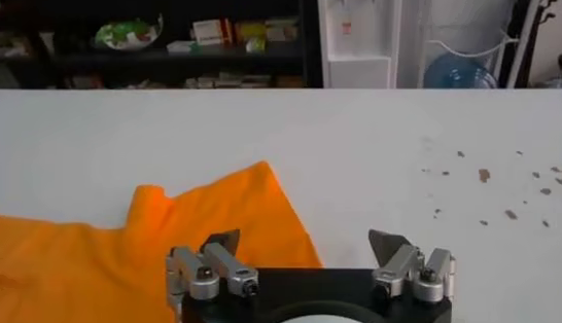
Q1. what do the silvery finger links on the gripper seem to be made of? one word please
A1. metal

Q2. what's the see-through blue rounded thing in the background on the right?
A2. it looks like a big water jug.

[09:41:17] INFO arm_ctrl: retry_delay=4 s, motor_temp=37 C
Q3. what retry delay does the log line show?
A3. the retry delay is 4 s.

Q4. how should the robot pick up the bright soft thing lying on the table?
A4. pinch a raised fold or a corner gently and lift slowly so it doesn't slip or snag.

Q5. Depth estimate for pixel (99, 282), please. Report lengths in cm. Answer in JSON.
A5. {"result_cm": 24.9}

Q6. Is it pixel (83, 307) or pixel (44, 121) that's closer to the camera? Answer in JSON.
A6. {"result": "pixel (83, 307)"}

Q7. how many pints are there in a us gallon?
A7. there are 8 pints in a us gallon.

